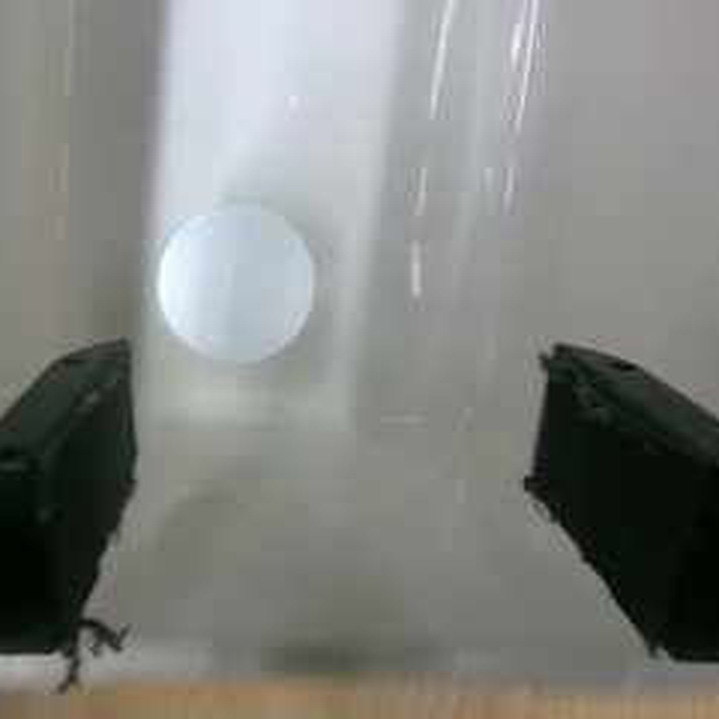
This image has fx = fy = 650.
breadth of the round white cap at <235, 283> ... 4.0 centimetres.
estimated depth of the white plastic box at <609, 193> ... 21.5 centimetres.
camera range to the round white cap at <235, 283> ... 16.7 centimetres.
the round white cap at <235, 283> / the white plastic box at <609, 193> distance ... 13.6 centimetres.
